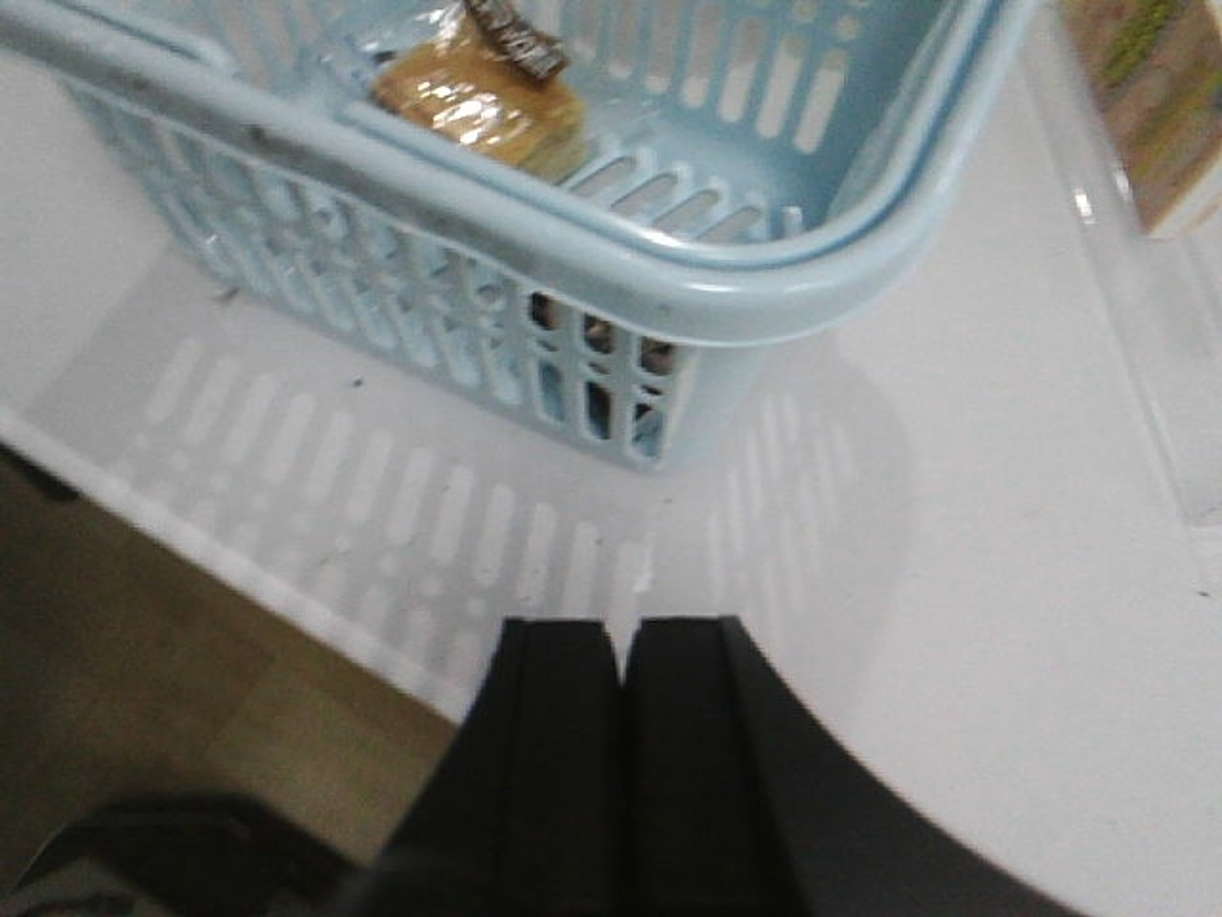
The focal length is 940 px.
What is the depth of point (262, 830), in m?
1.096
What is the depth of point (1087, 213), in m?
0.456
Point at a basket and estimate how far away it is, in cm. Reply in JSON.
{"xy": [778, 142], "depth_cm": 42.9}
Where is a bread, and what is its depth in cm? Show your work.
Pixel: (451, 85)
Endpoints: (408, 53), (585, 142)
Size in the image = sqrt((585 - 408)^2 + (142 - 53)^2) = 198 px
Actual size: about 8.4 cm
Distance = focal length * actual size / size in the image = 940 * 8.4 / 198 = 39.9 cm
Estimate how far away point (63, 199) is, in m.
0.439
